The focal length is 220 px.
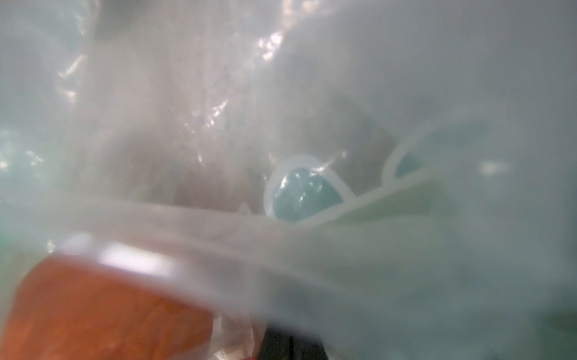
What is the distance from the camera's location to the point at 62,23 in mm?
73

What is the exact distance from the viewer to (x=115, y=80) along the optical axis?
7.3cm

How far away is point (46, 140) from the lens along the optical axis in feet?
0.27

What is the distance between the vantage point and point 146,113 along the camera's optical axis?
7.5 cm

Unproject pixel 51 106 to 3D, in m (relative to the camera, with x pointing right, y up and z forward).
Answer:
(-0.089, 0.026, 0.082)

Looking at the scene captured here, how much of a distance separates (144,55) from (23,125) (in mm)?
57

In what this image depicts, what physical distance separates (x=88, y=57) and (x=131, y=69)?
18 millimetres

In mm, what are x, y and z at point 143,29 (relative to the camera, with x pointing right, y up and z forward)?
(-46, 44, 69)

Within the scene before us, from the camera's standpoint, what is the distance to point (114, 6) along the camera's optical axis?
0.220ft

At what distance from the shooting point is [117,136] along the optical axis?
0.08 metres

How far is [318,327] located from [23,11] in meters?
0.15

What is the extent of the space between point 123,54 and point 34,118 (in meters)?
0.05

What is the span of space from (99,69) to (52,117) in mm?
29

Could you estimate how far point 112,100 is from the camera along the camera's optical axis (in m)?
0.08

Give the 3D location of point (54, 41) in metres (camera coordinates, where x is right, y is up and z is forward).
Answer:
(-0.081, 0.045, 0.076)

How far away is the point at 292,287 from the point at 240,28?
8.6 centimetres

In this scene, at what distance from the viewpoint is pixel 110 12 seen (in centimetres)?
6.8

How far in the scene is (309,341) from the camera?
0.07m
